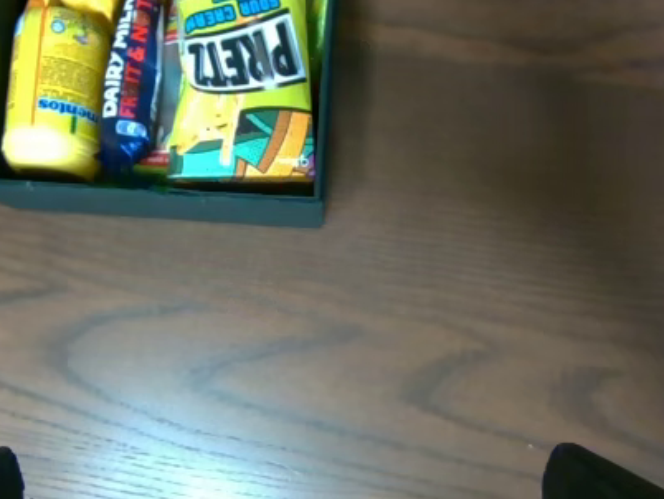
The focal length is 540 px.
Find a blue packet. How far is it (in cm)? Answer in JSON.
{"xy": [134, 65], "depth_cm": 30.5}
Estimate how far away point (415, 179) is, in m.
0.343
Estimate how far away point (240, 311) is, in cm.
34.6
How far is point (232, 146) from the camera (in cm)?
28.0
